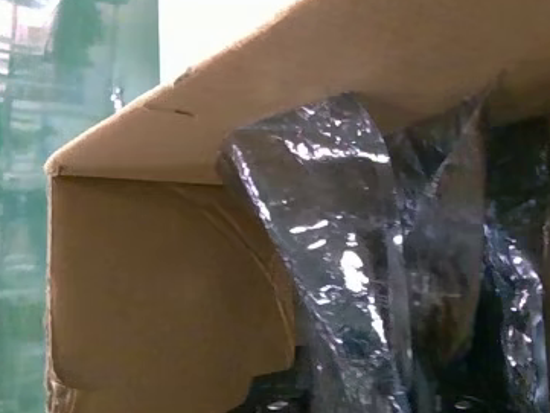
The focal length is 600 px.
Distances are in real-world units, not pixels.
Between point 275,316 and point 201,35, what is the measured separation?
0.28 metres

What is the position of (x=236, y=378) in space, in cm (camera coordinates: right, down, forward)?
(-1.7, 8.3, 30.2)

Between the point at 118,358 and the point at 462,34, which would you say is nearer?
the point at 462,34

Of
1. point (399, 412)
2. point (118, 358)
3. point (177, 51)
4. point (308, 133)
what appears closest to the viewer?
point (399, 412)

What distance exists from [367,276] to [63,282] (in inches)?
5.86

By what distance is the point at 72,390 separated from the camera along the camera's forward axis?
26.2 centimetres

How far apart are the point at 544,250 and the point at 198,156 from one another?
14.7 cm

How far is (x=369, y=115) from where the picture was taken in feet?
0.65

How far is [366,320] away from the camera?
17.5 cm

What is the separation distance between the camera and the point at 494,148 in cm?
22.2

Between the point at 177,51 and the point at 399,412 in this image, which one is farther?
the point at 177,51

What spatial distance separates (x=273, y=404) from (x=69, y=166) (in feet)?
0.52

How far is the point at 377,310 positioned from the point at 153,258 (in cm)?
15.0

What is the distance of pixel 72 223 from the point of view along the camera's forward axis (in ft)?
0.92

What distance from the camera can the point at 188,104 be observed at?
0.21 meters

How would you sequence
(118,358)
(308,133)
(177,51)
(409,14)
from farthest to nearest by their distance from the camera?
(177,51) → (118,358) → (308,133) → (409,14)

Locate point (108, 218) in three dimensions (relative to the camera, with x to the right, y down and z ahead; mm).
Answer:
(-77, 5, 292)

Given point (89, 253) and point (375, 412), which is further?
point (89, 253)

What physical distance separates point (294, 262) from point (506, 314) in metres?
0.08

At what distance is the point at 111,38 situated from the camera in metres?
2.86

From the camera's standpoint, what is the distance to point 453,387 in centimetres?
16.7

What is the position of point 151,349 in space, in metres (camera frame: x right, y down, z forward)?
(-0.055, 0.064, 0.285)

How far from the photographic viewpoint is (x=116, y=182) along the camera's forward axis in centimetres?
29.7
